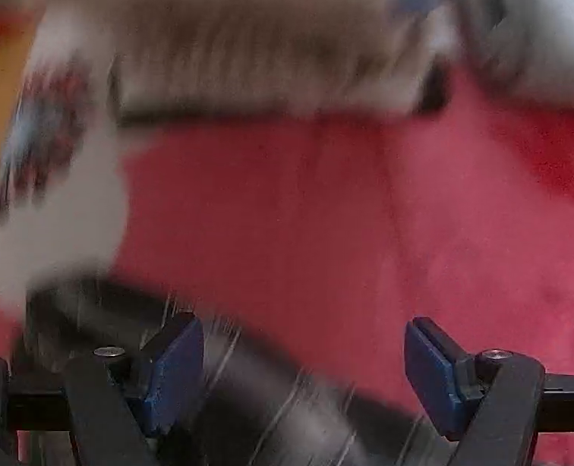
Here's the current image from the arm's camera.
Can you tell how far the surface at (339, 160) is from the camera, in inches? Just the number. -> 12.2
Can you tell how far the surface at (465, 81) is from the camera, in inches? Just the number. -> 13.4
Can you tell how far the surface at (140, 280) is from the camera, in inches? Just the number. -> 10.9
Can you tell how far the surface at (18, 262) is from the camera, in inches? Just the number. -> 11.3
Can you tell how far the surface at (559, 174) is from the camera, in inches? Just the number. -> 12.2
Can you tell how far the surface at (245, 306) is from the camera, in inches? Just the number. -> 10.6
